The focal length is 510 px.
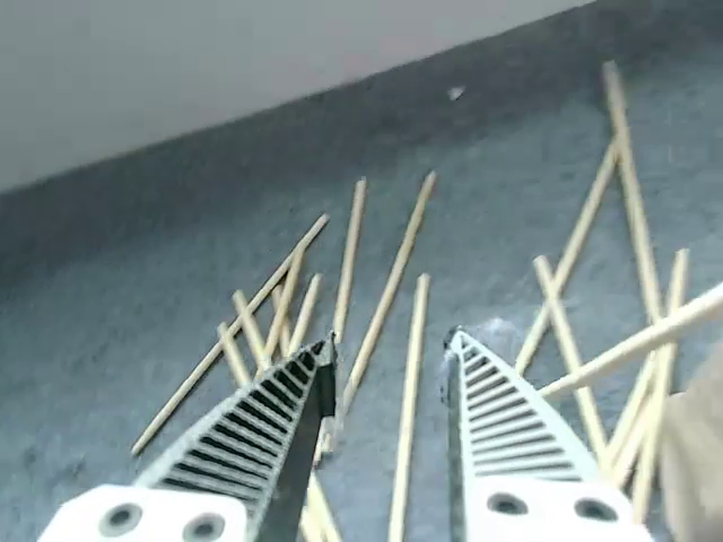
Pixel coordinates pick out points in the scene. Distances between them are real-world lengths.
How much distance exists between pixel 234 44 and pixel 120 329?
0.761ft

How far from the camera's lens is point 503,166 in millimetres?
325

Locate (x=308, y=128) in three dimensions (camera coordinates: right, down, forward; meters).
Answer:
(-0.034, -0.100, 0.379)

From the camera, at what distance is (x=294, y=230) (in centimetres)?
33.1

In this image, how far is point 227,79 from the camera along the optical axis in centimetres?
41.9

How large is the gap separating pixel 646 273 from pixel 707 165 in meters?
0.087

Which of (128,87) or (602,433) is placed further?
(128,87)

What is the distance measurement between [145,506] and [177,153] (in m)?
0.362

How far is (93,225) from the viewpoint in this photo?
37.0 centimetres

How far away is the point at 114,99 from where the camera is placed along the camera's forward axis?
420 millimetres

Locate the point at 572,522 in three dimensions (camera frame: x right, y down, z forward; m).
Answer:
(0.030, 0.035, 0.071)

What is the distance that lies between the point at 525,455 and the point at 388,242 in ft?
0.759

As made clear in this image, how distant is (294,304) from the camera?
1.003 ft

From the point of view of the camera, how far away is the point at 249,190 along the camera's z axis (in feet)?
1.180

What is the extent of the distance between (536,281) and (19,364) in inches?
12.25

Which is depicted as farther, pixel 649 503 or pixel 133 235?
pixel 133 235

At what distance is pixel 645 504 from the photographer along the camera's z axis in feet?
0.744

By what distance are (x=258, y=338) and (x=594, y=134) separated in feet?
0.801

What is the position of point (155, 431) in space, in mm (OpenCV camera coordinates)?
(-109, 92, 283)

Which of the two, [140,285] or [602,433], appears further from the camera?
[140,285]

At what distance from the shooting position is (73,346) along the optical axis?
316 millimetres
